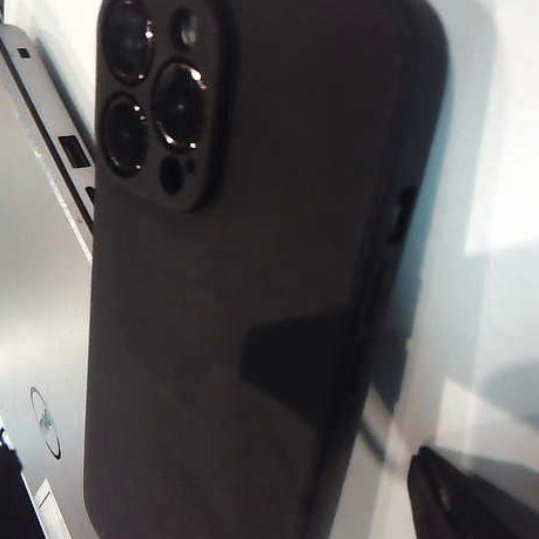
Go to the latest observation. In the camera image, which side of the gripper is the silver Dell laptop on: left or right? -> left
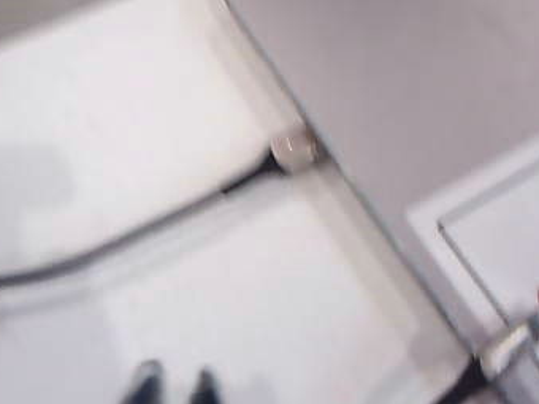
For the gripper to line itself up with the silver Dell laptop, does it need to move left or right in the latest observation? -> right
